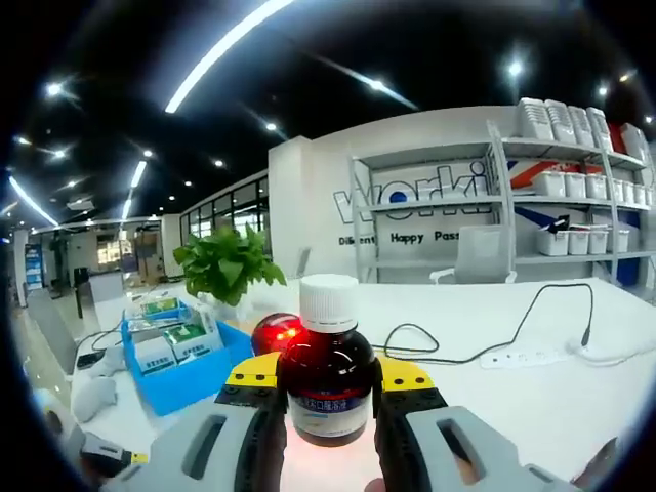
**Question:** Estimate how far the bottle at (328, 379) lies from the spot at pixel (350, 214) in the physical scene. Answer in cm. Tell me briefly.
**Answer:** About 284 centimetres apart.

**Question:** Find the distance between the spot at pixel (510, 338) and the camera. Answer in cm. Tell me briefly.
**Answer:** 32 centimetres from the camera.

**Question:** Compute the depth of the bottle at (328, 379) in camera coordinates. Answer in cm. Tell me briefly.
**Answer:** That's 8 centimetres.

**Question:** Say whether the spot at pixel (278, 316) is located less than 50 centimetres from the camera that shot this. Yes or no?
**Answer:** Yes.

